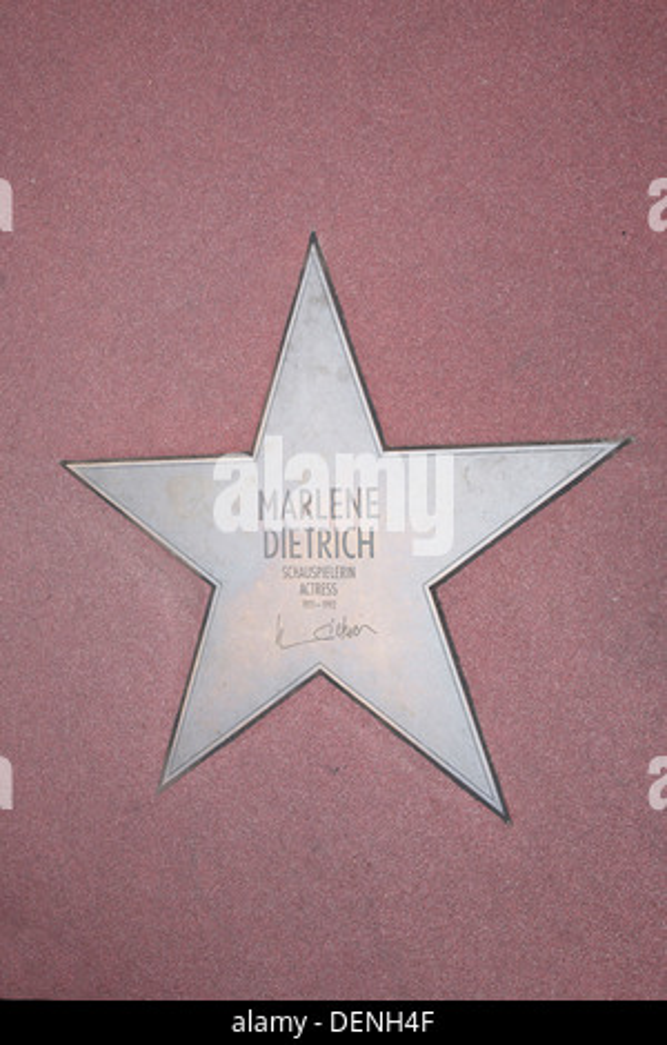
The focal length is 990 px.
Between the point at [485, 70] and the five-pointed star at [379, 585], the distance is two feet.
Between the point at [476, 690] and the point at [588, 3], the distance is three feet.
Relative to the camera, the five-pointed star sits at a depth of five feet.
Seen from the camera, the point at [485, 70] lies at a depth of four feet.
Measured from the camera, the point at [588, 3] is four feet away.
The point at [476, 690] has a depth from the camera of five feet.
The distance between the lens and the point at [261, 434] is five feet.
